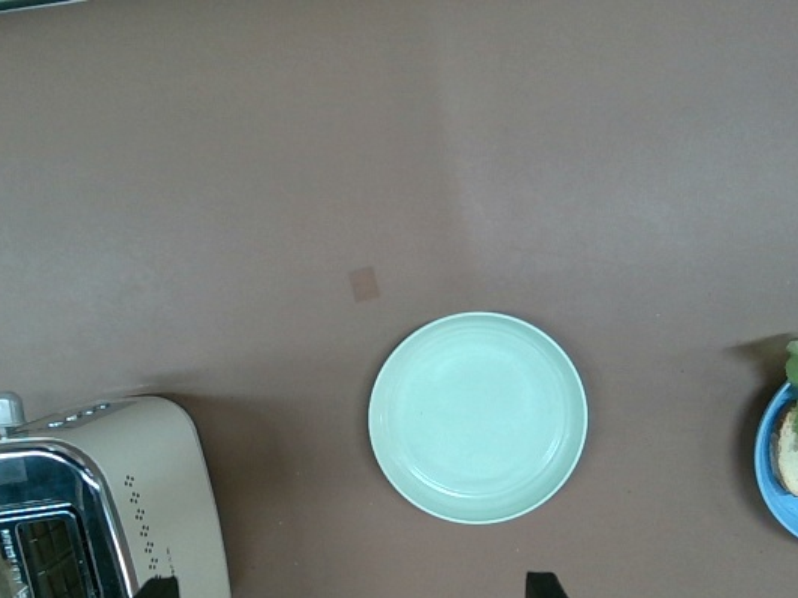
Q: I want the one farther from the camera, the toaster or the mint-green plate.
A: The mint-green plate.
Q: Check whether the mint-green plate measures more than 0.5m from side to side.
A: No.
